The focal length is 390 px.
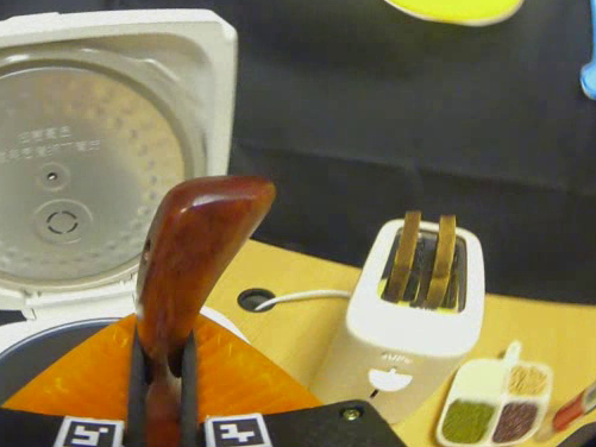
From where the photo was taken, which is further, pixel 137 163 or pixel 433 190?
pixel 433 190

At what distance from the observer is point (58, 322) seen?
0.23 m

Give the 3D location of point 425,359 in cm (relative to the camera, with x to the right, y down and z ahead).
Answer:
(11.3, 12.6, 28.5)

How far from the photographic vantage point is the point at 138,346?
0.11 metres

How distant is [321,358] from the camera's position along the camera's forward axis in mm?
455

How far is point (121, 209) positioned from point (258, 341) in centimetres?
31.4

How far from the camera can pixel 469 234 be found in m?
0.42

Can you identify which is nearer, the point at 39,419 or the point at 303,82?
the point at 39,419

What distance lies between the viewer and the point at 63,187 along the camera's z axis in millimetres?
193

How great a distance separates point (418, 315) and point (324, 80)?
48.2 centimetres

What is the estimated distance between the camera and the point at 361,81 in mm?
612

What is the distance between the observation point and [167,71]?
0.19 metres

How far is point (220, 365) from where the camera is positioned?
0.11 metres

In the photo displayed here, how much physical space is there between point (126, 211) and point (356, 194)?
54.3 cm

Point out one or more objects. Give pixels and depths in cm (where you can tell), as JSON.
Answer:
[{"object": "white toaster", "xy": [403, 314], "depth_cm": 31.4}, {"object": "wooden table", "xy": [573, 337]}, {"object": "red-tipped stick", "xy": [591, 402]}, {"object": "wooden spoon", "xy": [195, 243], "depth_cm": 8.8}]

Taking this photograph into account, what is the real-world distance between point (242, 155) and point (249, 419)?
0.69 m

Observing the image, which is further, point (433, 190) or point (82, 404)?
point (433, 190)

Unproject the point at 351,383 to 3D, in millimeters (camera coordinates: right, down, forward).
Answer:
(60, 160, 314)
